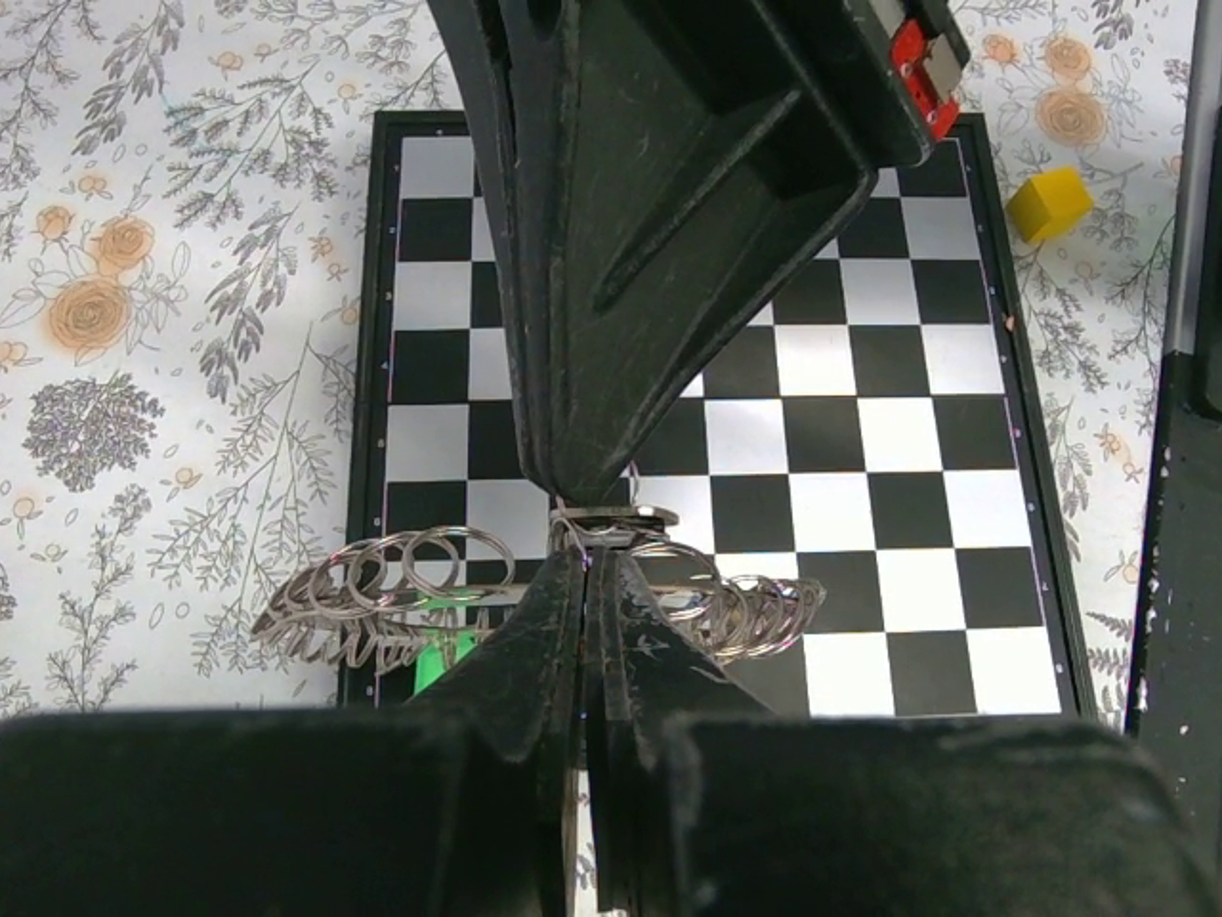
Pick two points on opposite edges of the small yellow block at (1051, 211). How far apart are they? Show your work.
Actual size ≈ 3.3 cm
Edge pixels: (1033, 175), (1062, 233)
Size in pixels = √((1062 − 1033)² + (233 − 175)²) = 65 px
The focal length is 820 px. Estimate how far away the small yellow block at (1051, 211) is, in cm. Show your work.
Depth = focal length × actual size ÷ size in pixels = 820 × 3.3 ÷ 65 = 41.6 cm
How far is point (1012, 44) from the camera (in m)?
0.468
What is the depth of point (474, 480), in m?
0.361
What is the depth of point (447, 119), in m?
0.415
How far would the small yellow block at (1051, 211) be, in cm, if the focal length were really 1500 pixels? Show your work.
Depth = focal length × actual size ÷ size in pixels = 1500 × 3.3 ÷ 65 = 76.2 cm
